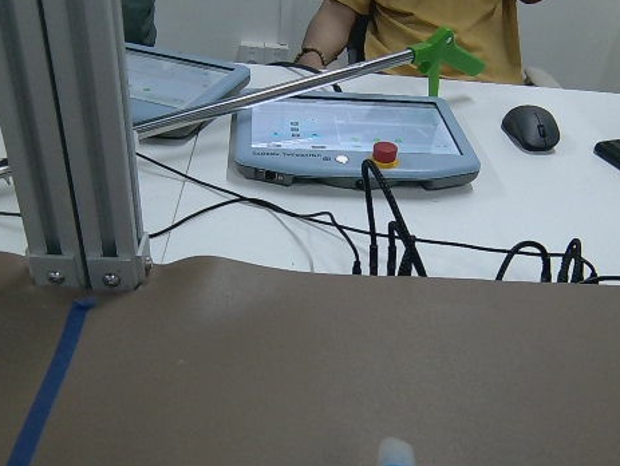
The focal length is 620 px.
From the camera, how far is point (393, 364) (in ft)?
1.191

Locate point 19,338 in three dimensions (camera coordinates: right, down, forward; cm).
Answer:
(-16.6, 6.0, 36.2)

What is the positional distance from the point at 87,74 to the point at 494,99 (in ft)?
2.721

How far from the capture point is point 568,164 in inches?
33.41

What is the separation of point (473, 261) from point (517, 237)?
0.081 m

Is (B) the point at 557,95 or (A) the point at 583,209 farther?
(B) the point at 557,95

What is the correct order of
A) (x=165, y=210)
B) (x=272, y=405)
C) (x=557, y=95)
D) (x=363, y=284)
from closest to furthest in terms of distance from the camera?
(x=272, y=405)
(x=363, y=284)
(x=165, y=210)
(x=557, y=95)

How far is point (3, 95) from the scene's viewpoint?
0.332 m

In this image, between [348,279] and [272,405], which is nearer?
[272,405]

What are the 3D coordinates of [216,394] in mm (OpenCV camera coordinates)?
(-51, 88, 337)

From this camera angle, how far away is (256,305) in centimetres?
39.8

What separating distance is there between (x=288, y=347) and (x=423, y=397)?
3.35 inches

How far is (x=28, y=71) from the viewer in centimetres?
32.6

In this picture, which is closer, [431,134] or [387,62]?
[431,134]

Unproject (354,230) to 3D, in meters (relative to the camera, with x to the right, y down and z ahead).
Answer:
(0.048, -0.002, 0.667)

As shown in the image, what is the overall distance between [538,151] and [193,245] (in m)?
0.522

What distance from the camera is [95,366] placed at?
1.142ft

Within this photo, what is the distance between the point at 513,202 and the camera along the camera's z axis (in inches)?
29.49

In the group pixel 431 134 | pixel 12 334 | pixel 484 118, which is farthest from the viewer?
pixel 484 118

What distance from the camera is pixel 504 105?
1009 mm

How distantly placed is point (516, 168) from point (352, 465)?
0.617 m

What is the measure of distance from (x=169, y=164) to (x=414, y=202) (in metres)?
0.300

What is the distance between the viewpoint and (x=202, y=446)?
0.309 meters
